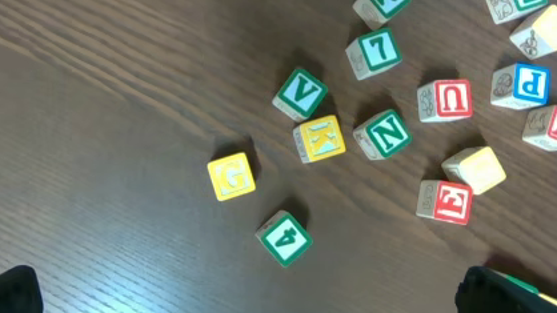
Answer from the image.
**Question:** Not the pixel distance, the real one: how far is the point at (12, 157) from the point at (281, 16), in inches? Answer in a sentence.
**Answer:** Going straight from the point at (12, 157) to the point at (281, 16) covers 9.8 in.

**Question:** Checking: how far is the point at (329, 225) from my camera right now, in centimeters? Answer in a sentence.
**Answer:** The point at (329, 225) is at a depth of 36.6 cm.

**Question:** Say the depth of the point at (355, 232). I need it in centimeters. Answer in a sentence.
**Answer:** The distance from the camera to the point at (355, 232) is 36.9 cm.

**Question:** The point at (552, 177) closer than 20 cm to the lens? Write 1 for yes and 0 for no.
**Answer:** 0

